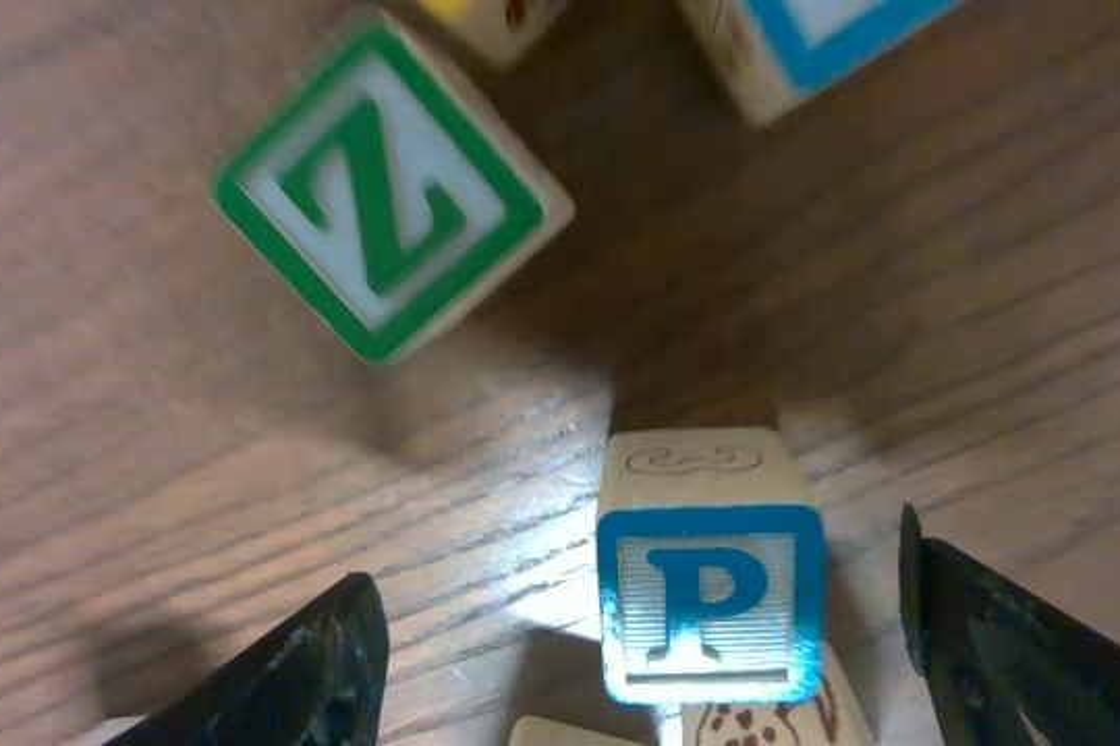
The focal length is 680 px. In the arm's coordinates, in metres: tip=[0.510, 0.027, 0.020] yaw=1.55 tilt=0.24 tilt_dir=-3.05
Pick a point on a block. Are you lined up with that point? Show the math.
Block: pixel (708, 519)
Where the gripper would land: (624, 617)
Gap right in the picture ≈ 0.011 m
Gap up in the picture ≈ 0.017 m
Picture right, in the arm's axes = (cos(yaw), sin(yaw)) = (cos(1.55), sin(1.55)) = (0.021, 1.000)
Picture up, in the arm's axes = (-sin(yaw), cos(yaw)) = (-1.000, 0.021)
Move = gap right * picture right + gap up * picture up = 0.011 * (0.021, 1.000) + 0.017 * (-1.000, 0.021) = (-0.017, 0.011) m
Goal = tip + move = (0.510, 0.027) + (-0.017, 0.011) = (0.493, 0.038) m
Length of the move = sqrt((-0.017)^2 + 0.011^2) = 0.02025 m
Lined up (within 0.02 m)? 0.02025 >= 0.02, so no
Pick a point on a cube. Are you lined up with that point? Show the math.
Cube: pixel (787, 44)
Where the gripper would land: (624, 617)
Gap right in the picture ≈ 0.017 m
Gap up in the picture ≈ 0.073 m
Picture right, in the arm's axes = (cos(yaw), sin(yaw)) = (cos(1.55), sin(1.55)) = (0.021, 1.000)
Picture up, in the arm's axes = (-sin(yaw), cos(yaw)) = (-1.000, 0.021)
Move = gap right * picture right + gap up * picture up = 0.017 * (0.021, 1.000) + 0.073 * (-1.000, 0.021) = (-0.073, 0.019) m
Goal = tip + move = (0.510, 0.027) + (-0.073, 0.019) = (0.437, 0.046) m
Length of the move = sqrt((-0.073)^2 + 0.019^2) = 0.075 m
Lined up (within 0.02 m)? 0.075 >= 0.02, so no
